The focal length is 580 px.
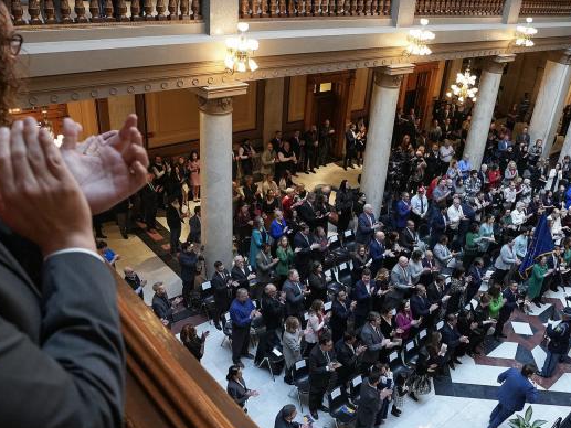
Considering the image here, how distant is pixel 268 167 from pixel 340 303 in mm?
7478

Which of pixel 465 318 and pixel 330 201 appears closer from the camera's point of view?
pixel 465 318

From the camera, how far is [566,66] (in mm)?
17418

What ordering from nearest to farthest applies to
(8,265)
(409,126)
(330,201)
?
(8,265) < (330,201) < (409,126)

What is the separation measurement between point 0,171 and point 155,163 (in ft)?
41.4

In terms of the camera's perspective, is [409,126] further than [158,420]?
Yes

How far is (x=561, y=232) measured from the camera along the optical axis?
11.7m

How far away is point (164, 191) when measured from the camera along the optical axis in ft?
43.1

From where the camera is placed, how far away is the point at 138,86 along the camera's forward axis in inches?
340

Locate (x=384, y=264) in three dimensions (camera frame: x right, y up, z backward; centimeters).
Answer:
(188, -96, -1080)

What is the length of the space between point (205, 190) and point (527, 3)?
10.7 metres

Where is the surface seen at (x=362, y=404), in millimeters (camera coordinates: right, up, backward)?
(995, -2444, -7254)

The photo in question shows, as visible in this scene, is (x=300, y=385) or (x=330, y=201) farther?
(x=330, y=201)

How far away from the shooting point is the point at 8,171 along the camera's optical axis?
39.0 inches

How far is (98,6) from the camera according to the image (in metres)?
8.05

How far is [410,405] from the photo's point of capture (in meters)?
8.53

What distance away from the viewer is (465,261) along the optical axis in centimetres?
1181

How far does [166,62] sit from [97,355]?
27.3 feet

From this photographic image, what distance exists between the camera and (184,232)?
1313 centimetres

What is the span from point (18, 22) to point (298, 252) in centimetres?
562

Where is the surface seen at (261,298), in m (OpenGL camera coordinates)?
(-0.40, -1.44, -9.78)

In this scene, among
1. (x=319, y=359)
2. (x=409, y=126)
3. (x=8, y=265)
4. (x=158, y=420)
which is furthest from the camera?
(x=409, y=126)

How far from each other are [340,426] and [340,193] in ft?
20.1
